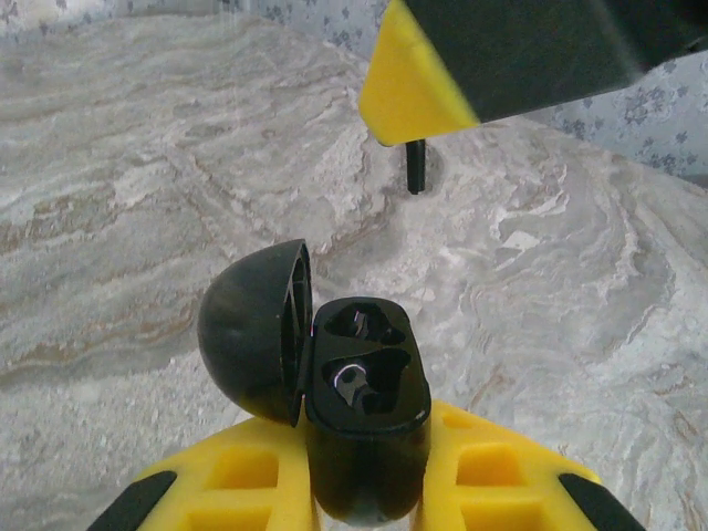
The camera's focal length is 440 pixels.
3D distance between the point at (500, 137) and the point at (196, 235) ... 0.335 m
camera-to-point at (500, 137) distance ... 0.461 m
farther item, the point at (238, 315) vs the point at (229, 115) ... the point at (229, 115)
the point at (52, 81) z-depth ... 0.377 m
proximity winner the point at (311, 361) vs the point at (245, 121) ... the point at (311, 361)
